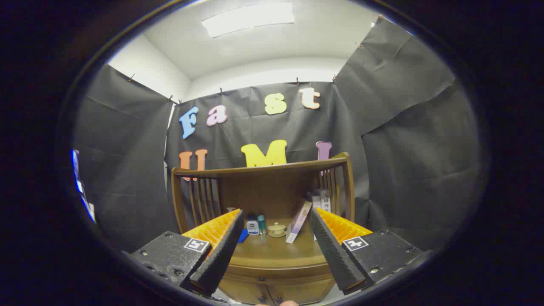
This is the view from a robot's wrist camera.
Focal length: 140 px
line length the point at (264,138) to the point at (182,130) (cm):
87.0
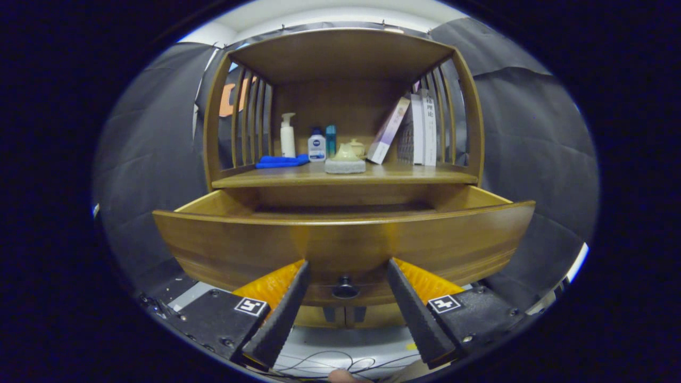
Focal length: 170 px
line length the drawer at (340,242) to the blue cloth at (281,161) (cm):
40.5
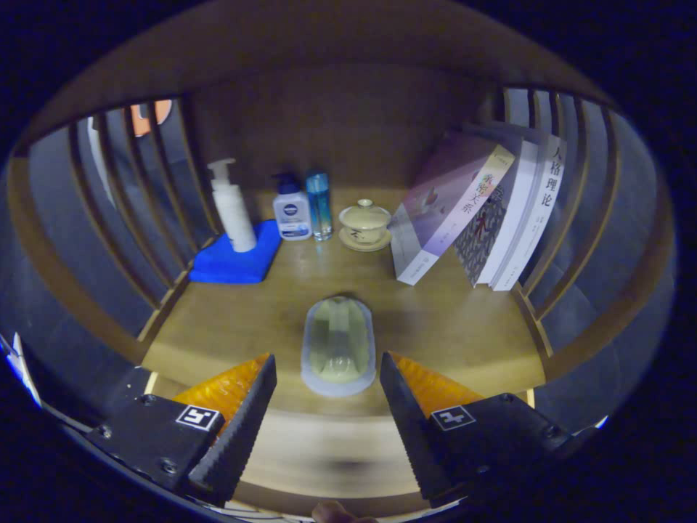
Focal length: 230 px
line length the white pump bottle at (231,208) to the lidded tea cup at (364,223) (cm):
20.9
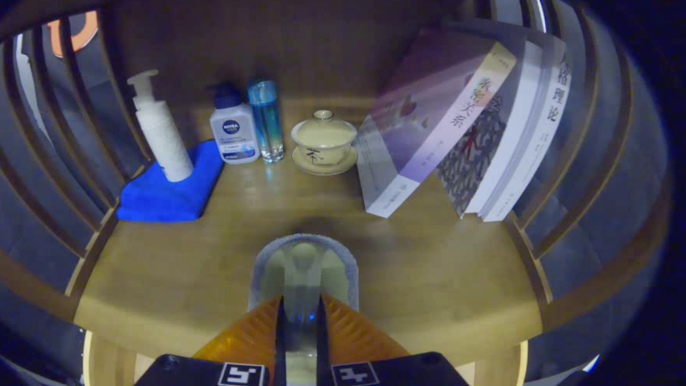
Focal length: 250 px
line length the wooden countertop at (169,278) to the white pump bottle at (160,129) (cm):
20.8
